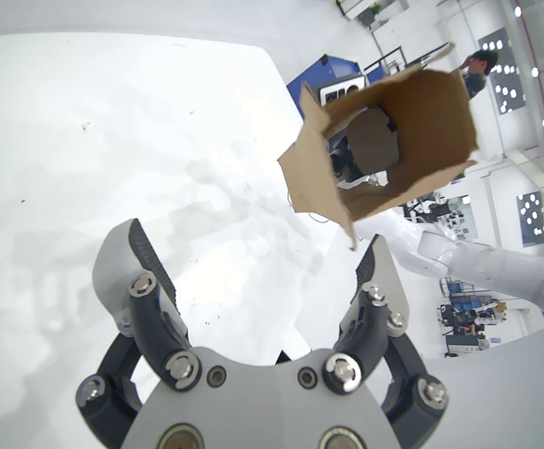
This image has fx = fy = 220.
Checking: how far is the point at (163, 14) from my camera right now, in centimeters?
The point at (163, 14) sits about 130.7 cm away.
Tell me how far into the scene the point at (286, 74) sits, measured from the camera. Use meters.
The depth is 2.417 m.
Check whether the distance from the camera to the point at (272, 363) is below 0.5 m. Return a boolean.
True
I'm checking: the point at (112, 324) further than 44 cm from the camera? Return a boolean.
False
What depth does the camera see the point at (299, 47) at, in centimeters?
Its depth is about 294.3 cm.
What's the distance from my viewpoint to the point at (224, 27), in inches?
The depth is 69.7 in.
